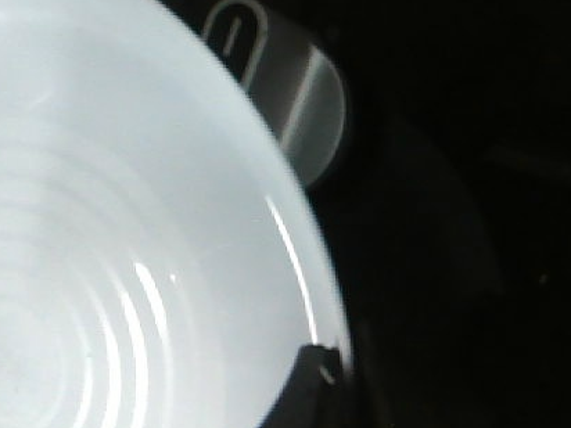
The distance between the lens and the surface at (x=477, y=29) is 0.160 metres.
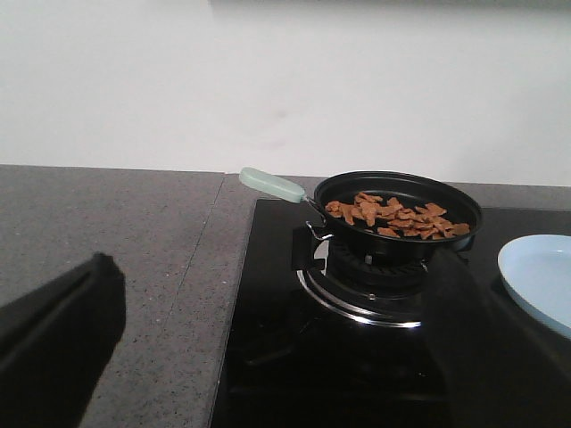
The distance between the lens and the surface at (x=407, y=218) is 0.425 metres.
